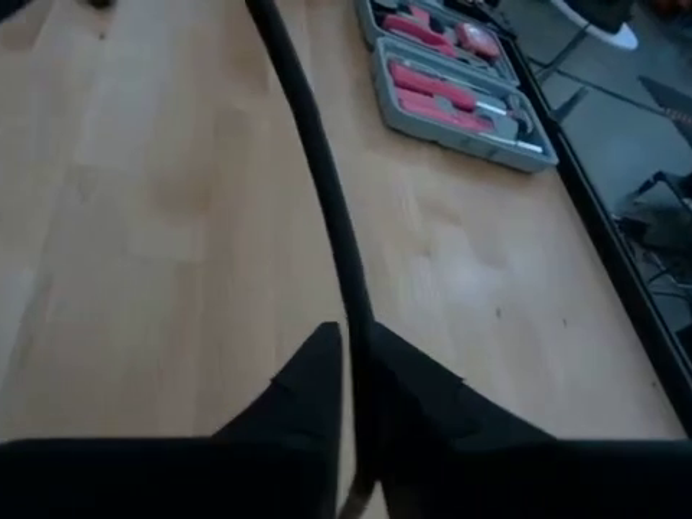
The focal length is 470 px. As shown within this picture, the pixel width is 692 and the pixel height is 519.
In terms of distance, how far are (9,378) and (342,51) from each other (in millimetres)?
426

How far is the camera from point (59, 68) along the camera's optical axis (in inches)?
12.19

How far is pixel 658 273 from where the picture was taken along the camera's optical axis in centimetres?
226.6

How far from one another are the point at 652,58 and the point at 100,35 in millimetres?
5169

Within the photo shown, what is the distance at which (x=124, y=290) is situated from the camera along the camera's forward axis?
0.805 feet

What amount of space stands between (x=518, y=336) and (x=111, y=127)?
12.95 inches

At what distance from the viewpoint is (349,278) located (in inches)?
4.06

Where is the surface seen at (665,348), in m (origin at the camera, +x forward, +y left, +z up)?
(0.426, -0.274, -0.077)

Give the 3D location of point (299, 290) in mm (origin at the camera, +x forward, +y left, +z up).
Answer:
(299, 30, -20)

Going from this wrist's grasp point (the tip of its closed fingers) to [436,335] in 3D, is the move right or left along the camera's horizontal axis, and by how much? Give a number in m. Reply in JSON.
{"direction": "right", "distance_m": 0.060}

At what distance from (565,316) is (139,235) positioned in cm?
34.2

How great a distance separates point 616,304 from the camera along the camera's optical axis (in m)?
0.454

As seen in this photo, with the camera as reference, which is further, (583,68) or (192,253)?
(583,68)

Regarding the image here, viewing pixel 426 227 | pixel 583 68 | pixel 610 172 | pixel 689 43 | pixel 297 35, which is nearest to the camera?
pixel 426 227

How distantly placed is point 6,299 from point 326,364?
0.690ft

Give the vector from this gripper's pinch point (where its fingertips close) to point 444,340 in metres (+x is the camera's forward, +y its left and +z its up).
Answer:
(0.221, -0.066, -0.037)

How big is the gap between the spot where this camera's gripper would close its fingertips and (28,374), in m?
0.176

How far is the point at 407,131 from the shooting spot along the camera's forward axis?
44.6 centimetres

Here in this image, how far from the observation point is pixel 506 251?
42.3cm

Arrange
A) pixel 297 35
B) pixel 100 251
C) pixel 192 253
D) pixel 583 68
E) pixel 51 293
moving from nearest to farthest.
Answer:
pixel 51 293 → pixel 100 251 → pixel 192 253 → pixel 297 35 → pixel 583 68

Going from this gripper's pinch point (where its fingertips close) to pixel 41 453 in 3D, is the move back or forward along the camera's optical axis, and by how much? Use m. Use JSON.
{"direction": "back", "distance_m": 0.076}

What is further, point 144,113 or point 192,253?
point 144,113

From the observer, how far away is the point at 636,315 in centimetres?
44.9

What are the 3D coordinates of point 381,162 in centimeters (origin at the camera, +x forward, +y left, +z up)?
(41.3, -3.0, 8.5)

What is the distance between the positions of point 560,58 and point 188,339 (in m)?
1.829

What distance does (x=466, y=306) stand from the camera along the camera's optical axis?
1.182ft

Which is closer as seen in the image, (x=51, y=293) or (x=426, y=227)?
(x=51, y=293)
